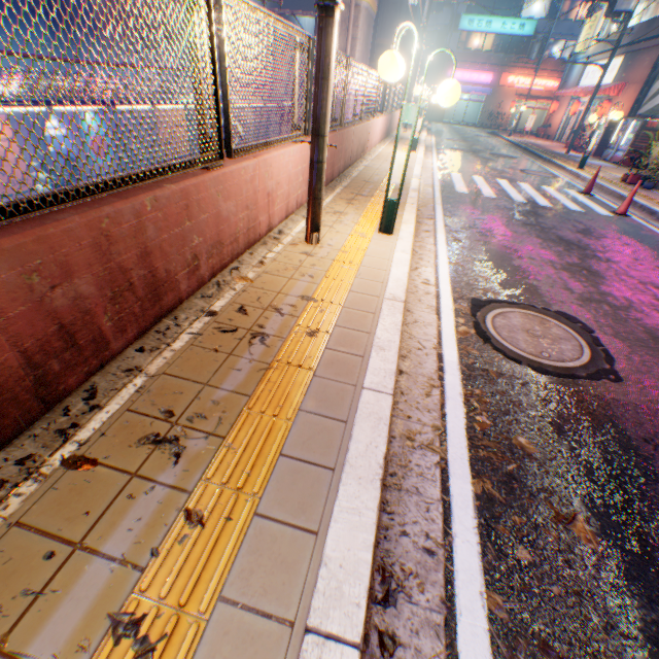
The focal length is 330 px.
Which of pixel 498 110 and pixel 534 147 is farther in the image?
pixel 498 110

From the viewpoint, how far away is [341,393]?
233cm

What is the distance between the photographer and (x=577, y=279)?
498 cm

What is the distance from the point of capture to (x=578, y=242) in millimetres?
6496

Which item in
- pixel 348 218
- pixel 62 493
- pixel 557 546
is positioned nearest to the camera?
pixel 62 493

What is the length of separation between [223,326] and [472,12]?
50.2 m

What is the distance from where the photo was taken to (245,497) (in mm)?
1685

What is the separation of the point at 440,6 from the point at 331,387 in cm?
5167

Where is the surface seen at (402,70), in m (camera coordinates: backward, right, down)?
(-4.12, 0.91, -3.24)

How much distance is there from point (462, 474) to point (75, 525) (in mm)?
2134

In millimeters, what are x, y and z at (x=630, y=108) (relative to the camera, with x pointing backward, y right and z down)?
(-18000, 16453, -12066)

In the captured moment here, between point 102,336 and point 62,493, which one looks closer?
point 62,493

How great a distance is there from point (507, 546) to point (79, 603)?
204 centimetres

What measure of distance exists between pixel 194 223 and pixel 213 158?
605mm

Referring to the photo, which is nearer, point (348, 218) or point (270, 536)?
point (270, 536)

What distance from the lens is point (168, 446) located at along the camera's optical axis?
1877mm

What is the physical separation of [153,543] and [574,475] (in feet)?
8.39

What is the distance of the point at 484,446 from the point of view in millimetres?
2348

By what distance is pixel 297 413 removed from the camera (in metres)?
2.16

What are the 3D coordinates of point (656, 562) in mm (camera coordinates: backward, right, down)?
(-1830, 1816, 1295)

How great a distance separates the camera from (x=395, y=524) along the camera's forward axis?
6.04ft

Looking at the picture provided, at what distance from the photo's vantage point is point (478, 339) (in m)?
3.43

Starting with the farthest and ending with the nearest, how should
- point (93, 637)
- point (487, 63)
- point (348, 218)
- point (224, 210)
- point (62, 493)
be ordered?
point (487, 63), point (348, 218), point (224, 210), point (62, 493), point (93, 637)
